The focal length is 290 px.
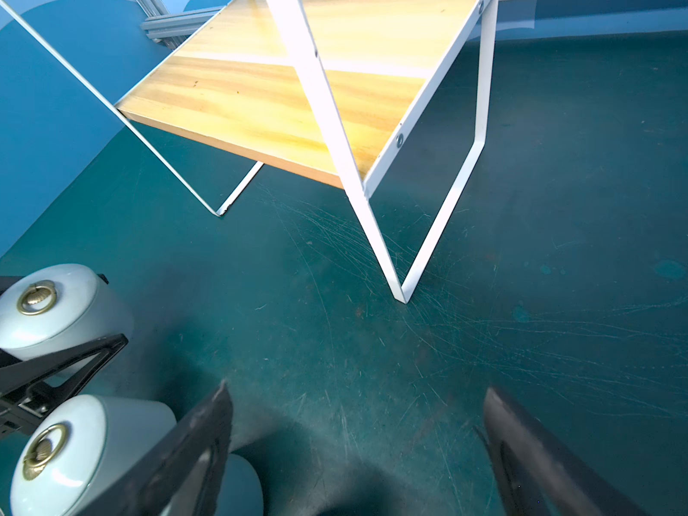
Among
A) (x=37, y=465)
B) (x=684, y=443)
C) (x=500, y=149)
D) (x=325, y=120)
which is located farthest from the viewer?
(x=500, y=149)

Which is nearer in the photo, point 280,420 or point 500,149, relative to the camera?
point 280,420

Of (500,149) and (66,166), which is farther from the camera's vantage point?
(66,166)

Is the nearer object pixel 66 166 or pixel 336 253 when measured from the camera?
pixel 336 253

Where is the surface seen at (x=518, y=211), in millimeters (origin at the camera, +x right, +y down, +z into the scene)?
(177, -44, 287)

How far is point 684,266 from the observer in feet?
0.732

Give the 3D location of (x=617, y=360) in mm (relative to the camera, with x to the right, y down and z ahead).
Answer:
(202, 71, 211)

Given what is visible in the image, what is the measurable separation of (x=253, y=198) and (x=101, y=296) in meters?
0.206

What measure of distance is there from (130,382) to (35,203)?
487mm

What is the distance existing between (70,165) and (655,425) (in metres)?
0.913

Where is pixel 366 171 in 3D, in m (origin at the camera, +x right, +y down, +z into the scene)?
(0.012, -0.042, 0.149)

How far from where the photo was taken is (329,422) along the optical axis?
0.251m

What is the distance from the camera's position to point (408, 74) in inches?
6.94

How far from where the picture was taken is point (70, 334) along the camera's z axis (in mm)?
240

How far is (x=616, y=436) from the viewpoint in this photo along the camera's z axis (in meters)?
0.195

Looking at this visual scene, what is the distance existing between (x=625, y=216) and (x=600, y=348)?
4.70 inches

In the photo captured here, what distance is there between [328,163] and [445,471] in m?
0.218

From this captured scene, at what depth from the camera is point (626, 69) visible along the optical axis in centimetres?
32.6

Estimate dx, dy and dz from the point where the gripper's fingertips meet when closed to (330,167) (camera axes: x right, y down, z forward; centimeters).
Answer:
(-1.0, -9.5, 6.3)

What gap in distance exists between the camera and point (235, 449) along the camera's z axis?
10.41 inches

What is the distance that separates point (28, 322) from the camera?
22.7 centimetres

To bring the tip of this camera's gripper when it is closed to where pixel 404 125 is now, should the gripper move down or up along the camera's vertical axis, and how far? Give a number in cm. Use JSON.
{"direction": "up", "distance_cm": 11.7}

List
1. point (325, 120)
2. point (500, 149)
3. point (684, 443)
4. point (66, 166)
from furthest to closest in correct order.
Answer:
1. point (66, 166)
2. point (500, 149)
3. point (684, 443)
4. point (325, 120)

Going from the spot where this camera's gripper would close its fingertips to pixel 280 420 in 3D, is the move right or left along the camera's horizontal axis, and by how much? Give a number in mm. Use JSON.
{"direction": "left", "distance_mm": 59}

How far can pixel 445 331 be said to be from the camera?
25.7 cm

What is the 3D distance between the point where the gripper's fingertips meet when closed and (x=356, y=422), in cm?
16.9

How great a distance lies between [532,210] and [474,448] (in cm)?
20.9
